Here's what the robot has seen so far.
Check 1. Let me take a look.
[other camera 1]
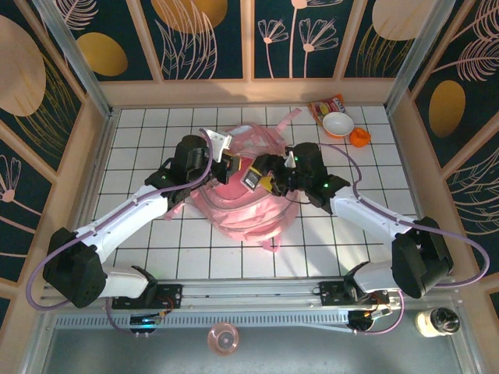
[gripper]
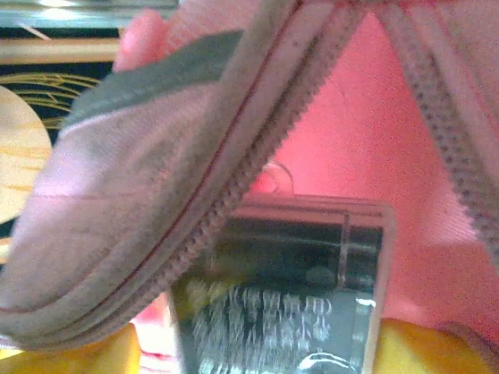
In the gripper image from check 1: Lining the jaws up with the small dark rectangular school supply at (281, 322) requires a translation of 6 millimetres right and 15 millimetres up.
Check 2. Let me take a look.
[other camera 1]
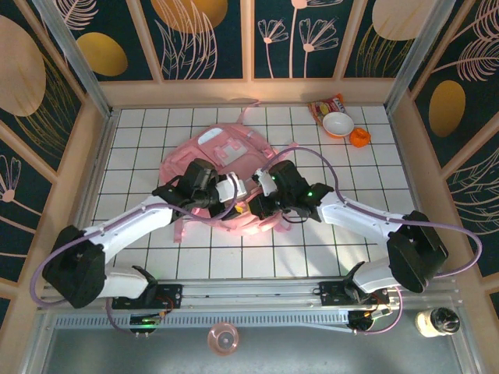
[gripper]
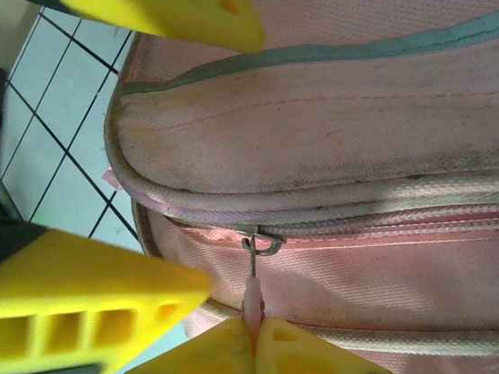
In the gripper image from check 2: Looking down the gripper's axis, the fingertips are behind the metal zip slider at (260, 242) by 22 millimetres.
